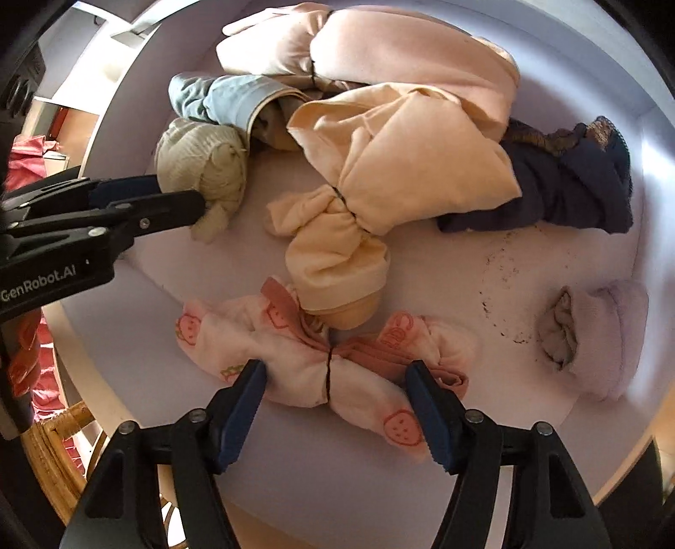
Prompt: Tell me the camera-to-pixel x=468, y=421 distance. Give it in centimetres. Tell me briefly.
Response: Depth: 6.2 centimeters.

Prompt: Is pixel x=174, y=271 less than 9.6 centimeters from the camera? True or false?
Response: False.

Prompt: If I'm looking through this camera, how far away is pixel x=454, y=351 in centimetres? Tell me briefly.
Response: Approximately 10.6 centimeters.

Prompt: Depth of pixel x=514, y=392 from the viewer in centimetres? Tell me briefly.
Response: The depth is 10.6 centimeters.

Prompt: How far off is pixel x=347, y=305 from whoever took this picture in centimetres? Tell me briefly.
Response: It's roughly 10.7 centimeters from the lens.

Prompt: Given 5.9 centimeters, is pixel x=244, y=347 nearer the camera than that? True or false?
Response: False.

